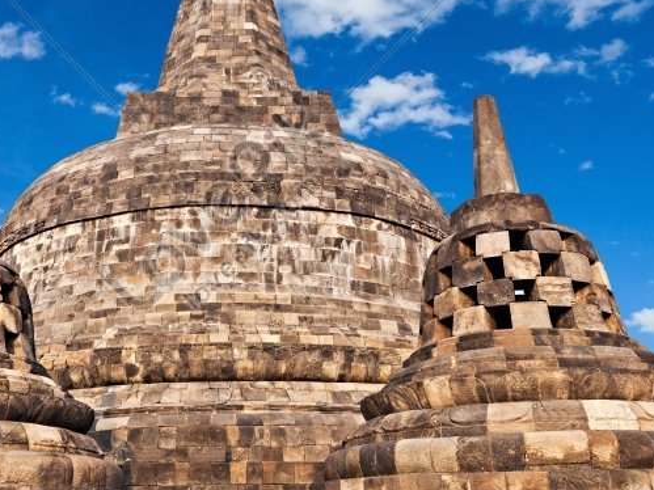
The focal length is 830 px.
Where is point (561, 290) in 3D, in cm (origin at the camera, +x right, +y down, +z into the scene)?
(269, 52, 1009)

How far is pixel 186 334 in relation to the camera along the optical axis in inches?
588

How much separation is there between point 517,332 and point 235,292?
291 inches

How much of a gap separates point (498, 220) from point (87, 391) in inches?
315

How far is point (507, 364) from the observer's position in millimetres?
9132

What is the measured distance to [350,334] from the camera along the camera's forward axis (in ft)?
51.7

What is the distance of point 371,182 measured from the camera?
18290mm

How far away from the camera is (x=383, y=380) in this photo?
50.4 feet

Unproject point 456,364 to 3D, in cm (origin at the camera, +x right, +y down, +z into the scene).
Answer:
(140, 131, 943)

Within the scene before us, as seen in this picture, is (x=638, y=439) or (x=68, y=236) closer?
(x=638, y=439)

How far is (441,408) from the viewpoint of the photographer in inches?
360

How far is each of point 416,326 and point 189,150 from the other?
600 centimetres

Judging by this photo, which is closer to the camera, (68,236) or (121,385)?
(121,385)

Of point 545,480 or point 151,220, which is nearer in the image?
point 545,480

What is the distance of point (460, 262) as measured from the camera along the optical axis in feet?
34.5

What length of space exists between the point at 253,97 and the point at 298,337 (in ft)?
24.7

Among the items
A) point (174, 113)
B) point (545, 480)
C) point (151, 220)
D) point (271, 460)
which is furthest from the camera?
point (174, 113)

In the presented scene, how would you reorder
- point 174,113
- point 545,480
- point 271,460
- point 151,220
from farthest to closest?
point 174,113, point 151,220, point 271,460, point 545,480

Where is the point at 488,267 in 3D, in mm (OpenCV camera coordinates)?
(1922, 270, 10386)

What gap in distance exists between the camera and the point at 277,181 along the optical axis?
679 inches

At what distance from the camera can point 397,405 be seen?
968 centimetres

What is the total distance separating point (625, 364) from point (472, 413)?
1.76 metres

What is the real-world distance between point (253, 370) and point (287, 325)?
1.32m
